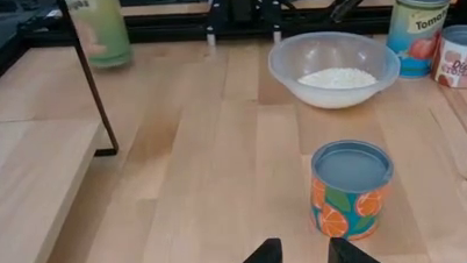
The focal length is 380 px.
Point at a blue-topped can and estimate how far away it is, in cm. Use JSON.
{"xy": [423, 0], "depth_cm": 46.0}
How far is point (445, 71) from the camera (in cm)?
48.2
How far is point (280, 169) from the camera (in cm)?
38.3
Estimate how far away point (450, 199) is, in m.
0.347
